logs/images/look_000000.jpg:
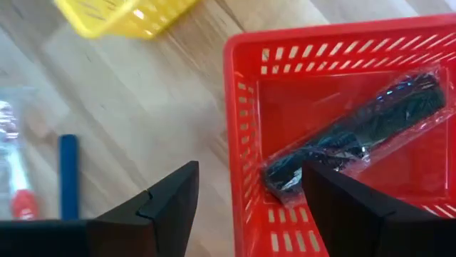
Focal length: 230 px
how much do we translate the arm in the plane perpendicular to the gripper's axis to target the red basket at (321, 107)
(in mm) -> right by 50, up by 14
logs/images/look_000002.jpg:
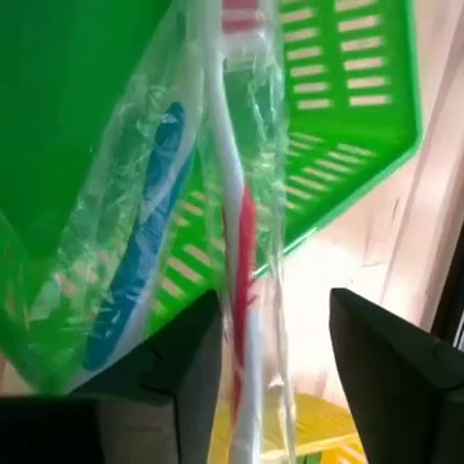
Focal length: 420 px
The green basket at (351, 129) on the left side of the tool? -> nope
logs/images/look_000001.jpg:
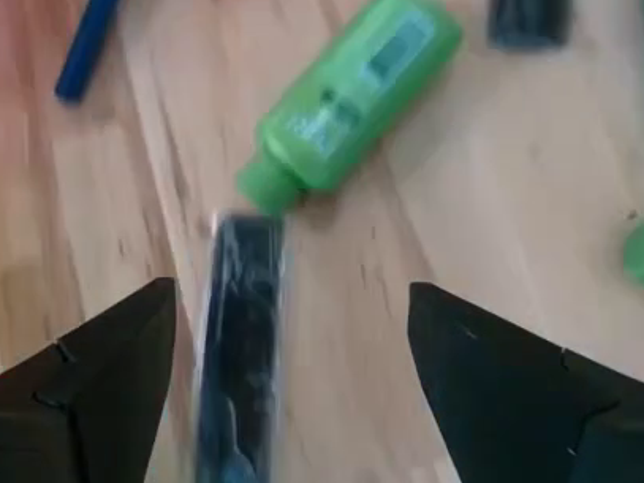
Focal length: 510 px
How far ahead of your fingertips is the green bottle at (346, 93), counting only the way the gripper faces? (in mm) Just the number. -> 87
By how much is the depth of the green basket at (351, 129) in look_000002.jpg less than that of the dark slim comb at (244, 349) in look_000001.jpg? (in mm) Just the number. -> 36
